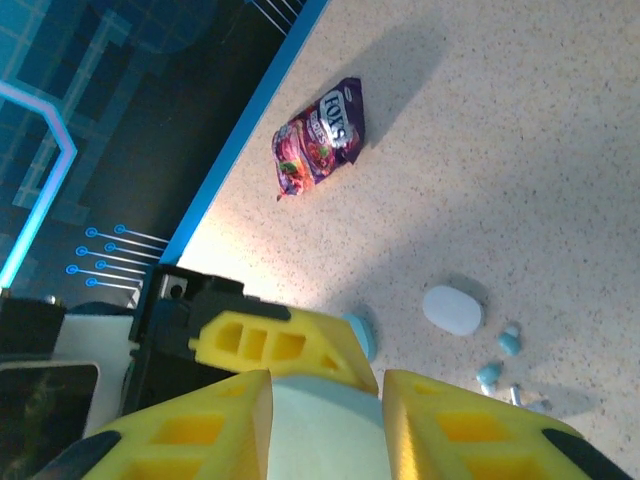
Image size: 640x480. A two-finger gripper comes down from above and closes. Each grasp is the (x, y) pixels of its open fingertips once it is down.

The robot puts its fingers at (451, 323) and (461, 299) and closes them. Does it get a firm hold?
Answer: No

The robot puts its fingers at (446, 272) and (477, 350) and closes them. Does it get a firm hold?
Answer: Yes

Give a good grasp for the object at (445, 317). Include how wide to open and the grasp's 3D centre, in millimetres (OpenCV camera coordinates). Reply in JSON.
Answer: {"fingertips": [[444, 339], [469, 284]], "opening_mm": 61, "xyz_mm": [137, 68, 395]}

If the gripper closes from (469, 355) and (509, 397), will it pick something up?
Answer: Yes

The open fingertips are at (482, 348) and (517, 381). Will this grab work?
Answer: No

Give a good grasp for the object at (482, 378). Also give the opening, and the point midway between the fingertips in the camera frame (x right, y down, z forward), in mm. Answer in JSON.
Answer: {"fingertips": [[472, 361], [505, 390]], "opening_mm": 37, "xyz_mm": [158, 124, 367]}

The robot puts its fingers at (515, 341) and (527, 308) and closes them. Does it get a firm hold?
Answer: No

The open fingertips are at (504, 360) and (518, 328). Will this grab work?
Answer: Yes

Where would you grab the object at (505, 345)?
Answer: [[492, 351], [529, 335]]

